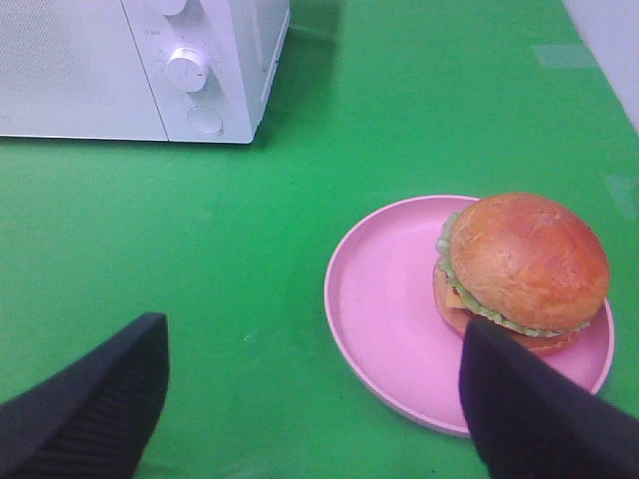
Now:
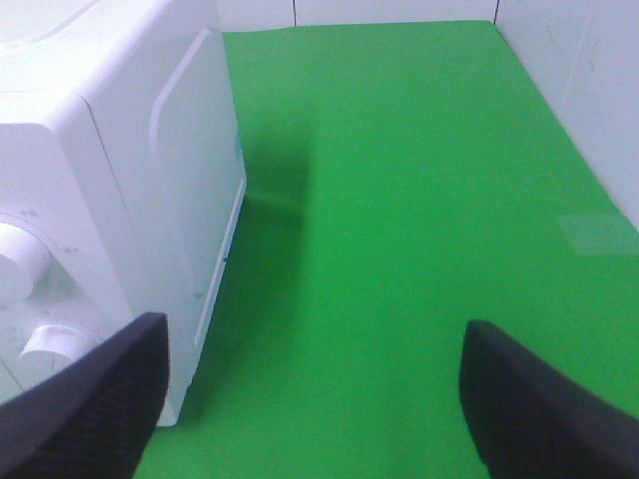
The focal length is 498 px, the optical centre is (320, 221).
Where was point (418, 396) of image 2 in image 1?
[412, 142]
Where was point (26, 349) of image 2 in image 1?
[171, 59]
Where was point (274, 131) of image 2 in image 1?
out of view
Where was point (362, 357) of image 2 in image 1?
[375, 122]
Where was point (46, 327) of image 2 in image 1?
[181, 49]
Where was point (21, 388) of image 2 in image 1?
[156, 105]
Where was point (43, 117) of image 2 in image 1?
out of view
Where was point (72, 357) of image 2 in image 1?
[199, 65]
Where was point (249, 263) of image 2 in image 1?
[293, 69]
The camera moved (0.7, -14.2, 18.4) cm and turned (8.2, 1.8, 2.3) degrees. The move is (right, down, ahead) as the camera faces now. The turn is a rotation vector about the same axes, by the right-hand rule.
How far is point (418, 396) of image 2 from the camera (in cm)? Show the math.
In image 1: (412, 142)
Lens distortion: small
Without the rotation = (412, 142) rotated by (-8.2, -1.8, -2.3) degrees = (393, 211)
Shift in y = 211 − 396 = -185 px
Pixels from centre = 211 − 221 = -10 px
Depth = (focal length × move down − pixels from centre × move ahead) / shift = (498 × (-14.2) − (-10) × 18.4) / (-185) = (-7071.6 − (-184)) / (-185) = -6887.6 / (-185) = 37.2 cm
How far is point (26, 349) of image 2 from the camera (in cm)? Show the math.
In image 1: (171, 59)
Lens distortion: small
Without the rotation = (171, 59) rotated by (-8.2, -1.8, -2.3) degrees = (154, 140)
Shift in y = 140 − 349 = -209 px
Pixels from centre = 140 − 221 = -81 px
Depth = (focal length × move down − pixels from centre × move ahead) / shift = (498 × (-14.2) − (-81) × 18.4) / (-209) = (-7071.6 − (-1490.4)) / (-209) = -5581.2 / (-209) = 26.7 cm
